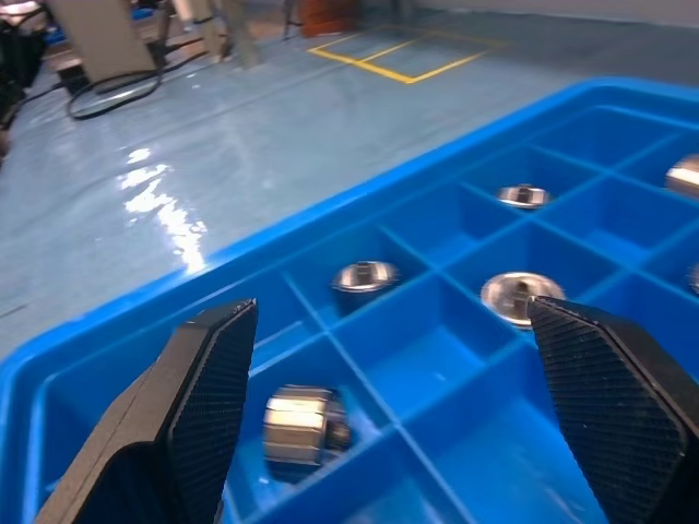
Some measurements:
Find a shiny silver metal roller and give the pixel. 301,428
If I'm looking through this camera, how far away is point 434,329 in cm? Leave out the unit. 20.1
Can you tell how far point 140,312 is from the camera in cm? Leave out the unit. 18.1
